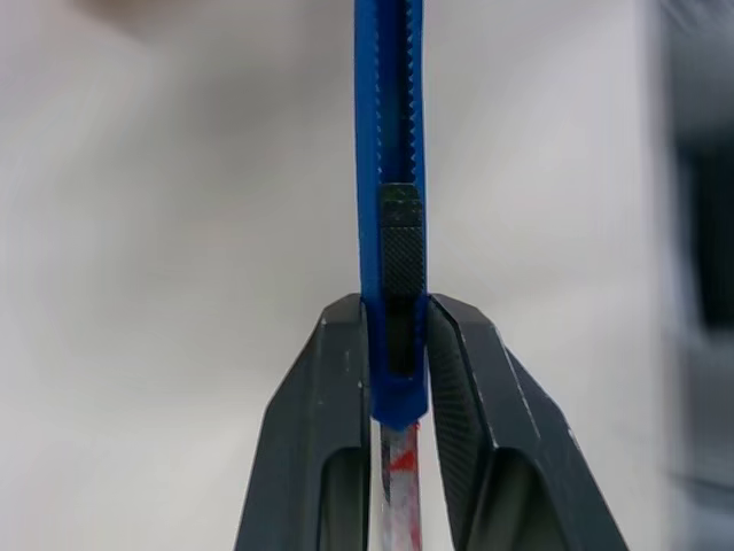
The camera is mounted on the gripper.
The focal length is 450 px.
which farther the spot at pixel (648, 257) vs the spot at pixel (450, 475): The spot at pixel (648, 257)
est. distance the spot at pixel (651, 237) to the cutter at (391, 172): 8.4 centimeters
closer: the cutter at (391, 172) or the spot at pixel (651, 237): The cutter at (391, 172)
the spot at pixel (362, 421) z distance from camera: 6.1 centimeters
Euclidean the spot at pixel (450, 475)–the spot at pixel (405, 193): 5.2 centimeters
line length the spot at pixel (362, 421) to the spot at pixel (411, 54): 7.2 centimeters
